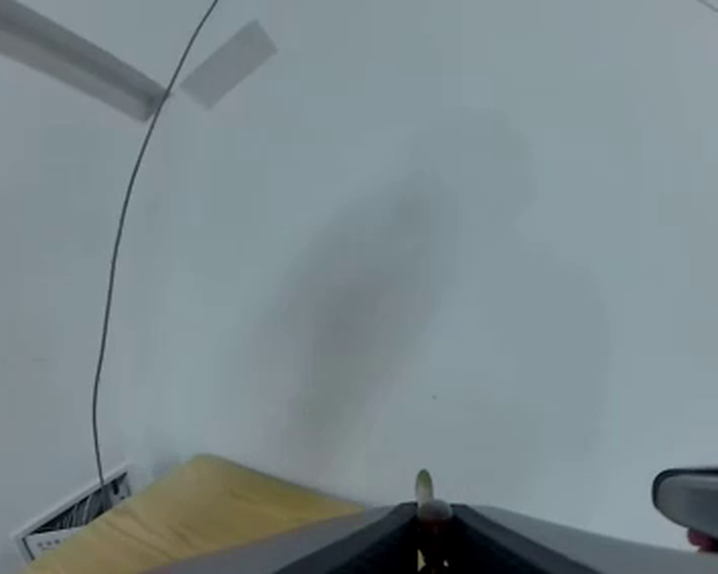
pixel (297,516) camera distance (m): 0.488
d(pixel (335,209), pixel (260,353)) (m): 0.313
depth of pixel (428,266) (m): 0.525
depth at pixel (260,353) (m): 0.611
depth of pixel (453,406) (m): 0.503
